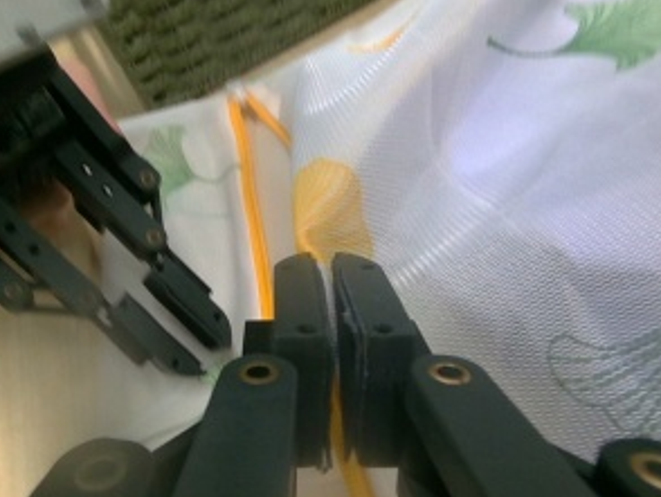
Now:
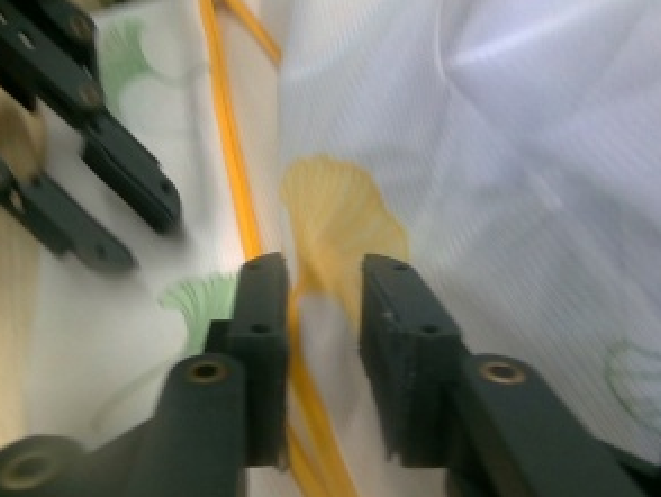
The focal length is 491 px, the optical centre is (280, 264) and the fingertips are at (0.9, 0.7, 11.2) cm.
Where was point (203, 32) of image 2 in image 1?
[233, 135]
